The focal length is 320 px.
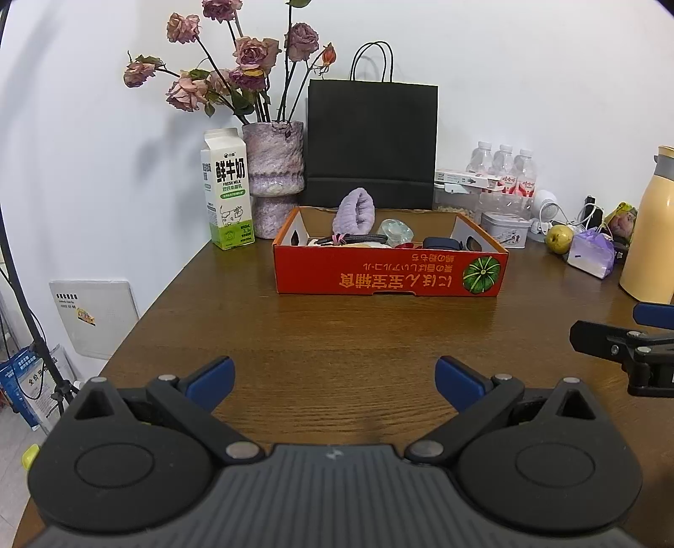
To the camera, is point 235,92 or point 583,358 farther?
point 235,92

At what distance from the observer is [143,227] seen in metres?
0.73

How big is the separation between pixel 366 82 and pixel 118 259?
81.0 centimetres

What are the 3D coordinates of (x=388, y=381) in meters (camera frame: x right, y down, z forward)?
(0.049, 0.095, 0.283)

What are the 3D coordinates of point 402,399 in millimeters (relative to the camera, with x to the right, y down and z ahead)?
(59, 105, 261)

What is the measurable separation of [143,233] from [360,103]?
25.29 inches

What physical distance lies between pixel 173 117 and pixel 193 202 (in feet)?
0.74

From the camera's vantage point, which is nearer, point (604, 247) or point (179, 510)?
point (179, 510)

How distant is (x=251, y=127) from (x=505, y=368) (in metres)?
0.56

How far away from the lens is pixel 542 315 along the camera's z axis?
14.85 inches

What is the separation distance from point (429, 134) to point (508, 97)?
305 mm

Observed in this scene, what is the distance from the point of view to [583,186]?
678 millimetres

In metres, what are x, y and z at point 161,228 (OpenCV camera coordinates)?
(-0.460, -0.138, 0.732)

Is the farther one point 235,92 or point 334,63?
point 334,63

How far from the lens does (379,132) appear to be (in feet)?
1.80

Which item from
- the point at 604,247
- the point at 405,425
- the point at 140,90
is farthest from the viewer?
the point at 140,90

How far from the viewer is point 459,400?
0.11m

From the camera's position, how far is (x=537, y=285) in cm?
45.8

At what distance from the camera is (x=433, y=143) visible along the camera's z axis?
1.788 feet

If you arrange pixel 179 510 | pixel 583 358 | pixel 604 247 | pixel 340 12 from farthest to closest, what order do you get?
pixel 340 12, pixel 604 247, pixel 583 358, pixel 179 510

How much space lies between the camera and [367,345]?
33.3 centimetres

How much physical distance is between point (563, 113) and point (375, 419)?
2.910ft

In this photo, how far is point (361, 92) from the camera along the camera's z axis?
519 mm
